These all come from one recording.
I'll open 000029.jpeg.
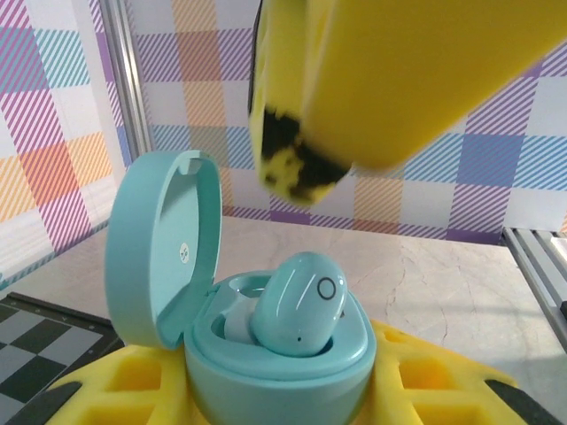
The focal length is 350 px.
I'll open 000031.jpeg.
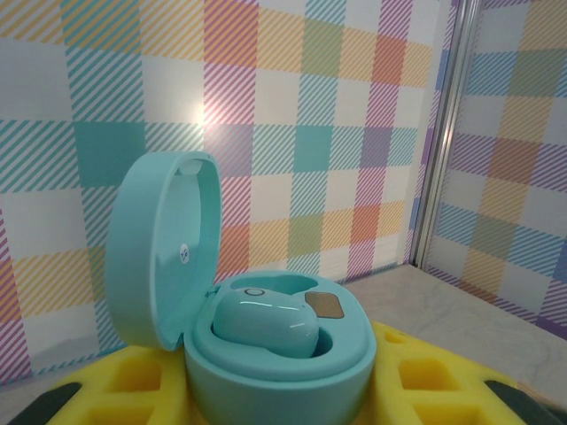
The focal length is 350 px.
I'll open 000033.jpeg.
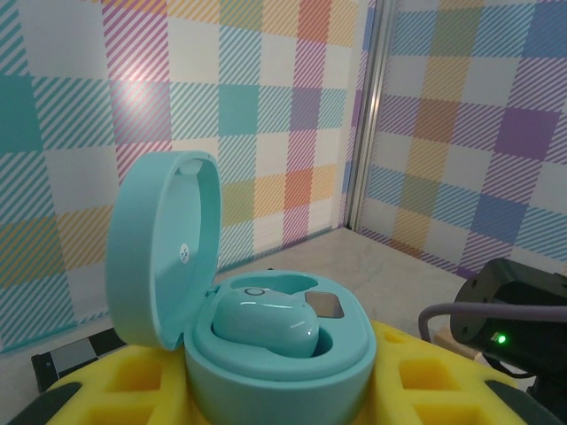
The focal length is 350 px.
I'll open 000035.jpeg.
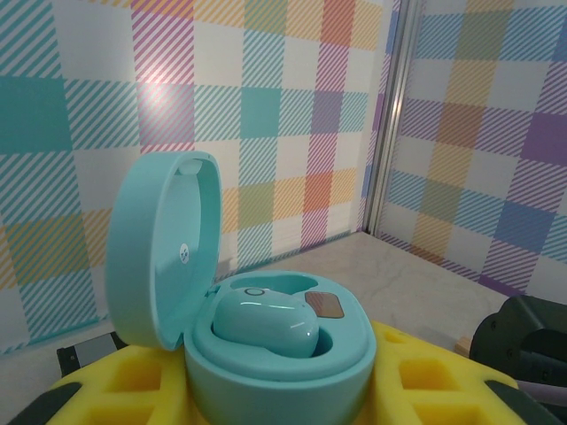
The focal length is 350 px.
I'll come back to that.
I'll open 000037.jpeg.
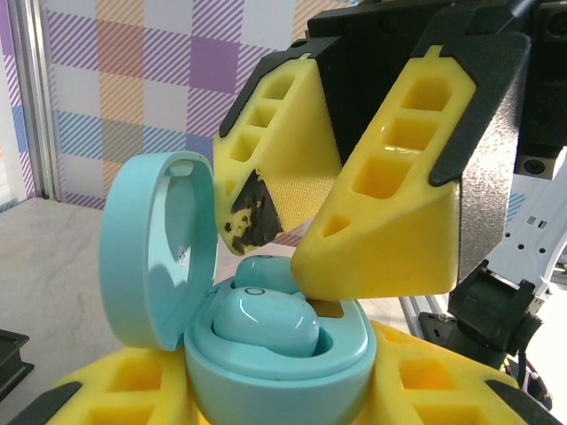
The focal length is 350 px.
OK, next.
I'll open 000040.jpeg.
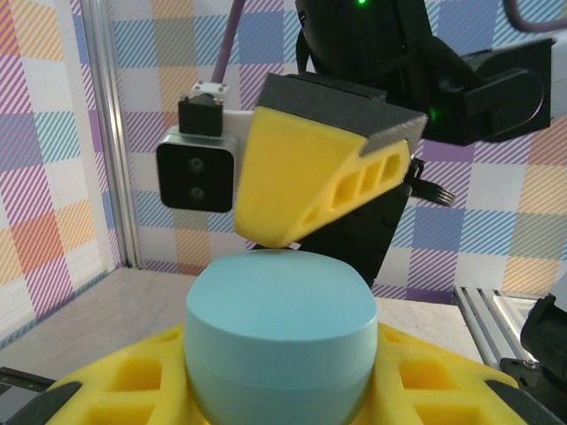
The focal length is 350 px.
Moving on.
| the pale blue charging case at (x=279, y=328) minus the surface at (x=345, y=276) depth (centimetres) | -2.4 |
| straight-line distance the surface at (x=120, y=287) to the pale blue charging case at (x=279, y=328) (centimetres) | 73.2 |
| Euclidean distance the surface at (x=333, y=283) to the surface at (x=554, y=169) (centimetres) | 70.9 |
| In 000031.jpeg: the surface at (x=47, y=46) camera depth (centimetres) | 40.6 |
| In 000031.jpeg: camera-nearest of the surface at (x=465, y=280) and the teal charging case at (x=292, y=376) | teal charging case at (x=292, y=376) |
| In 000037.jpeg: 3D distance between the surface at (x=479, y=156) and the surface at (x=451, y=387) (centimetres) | 4.3 |
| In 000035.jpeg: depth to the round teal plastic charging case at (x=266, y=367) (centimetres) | 6.0 |
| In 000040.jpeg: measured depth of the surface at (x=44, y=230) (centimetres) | 62.7 |
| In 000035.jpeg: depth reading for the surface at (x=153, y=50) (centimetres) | 47.6 |
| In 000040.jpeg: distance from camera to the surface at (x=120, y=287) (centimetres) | 70.2 |
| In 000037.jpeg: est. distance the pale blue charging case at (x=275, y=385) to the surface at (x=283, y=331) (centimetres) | 1.0 |
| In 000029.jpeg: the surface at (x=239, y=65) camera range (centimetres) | 64.7 |
